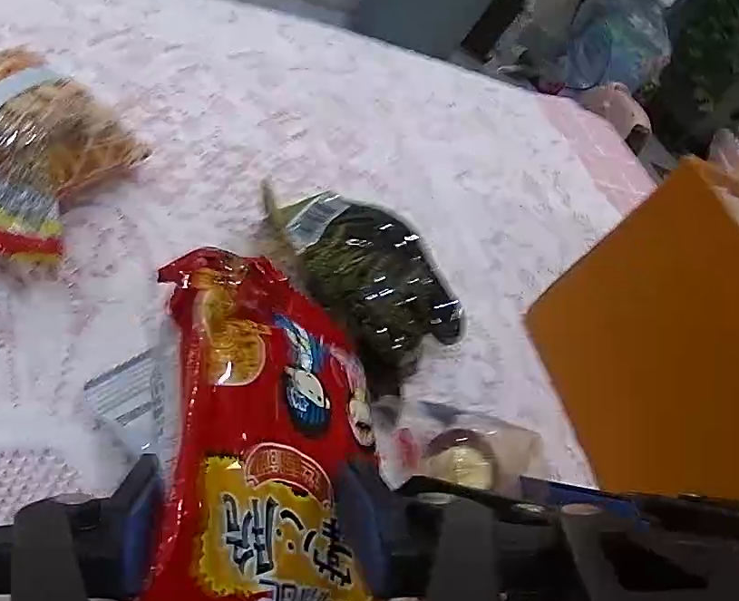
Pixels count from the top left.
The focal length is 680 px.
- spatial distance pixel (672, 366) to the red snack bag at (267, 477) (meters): 0.20
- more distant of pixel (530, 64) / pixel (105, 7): pixel (530, 64)
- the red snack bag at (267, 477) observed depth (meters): 0.13
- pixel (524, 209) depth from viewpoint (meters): 0.38
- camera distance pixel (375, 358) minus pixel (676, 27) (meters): -2.02
